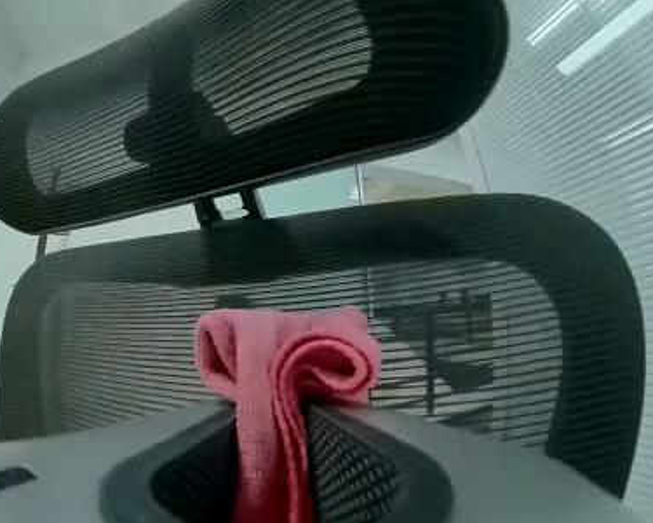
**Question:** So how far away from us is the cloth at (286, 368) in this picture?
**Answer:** around 8 cm

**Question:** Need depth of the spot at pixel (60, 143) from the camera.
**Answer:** around 13 cm

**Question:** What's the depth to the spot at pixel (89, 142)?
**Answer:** around 14 cm

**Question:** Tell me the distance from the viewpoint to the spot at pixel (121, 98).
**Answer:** around 14 cm

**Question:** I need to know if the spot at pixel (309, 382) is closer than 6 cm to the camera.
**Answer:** no

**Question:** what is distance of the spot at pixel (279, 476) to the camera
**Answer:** around 7 cm

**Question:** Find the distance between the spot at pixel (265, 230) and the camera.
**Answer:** around 19 cm

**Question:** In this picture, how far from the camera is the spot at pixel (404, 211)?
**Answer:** around 17 cm

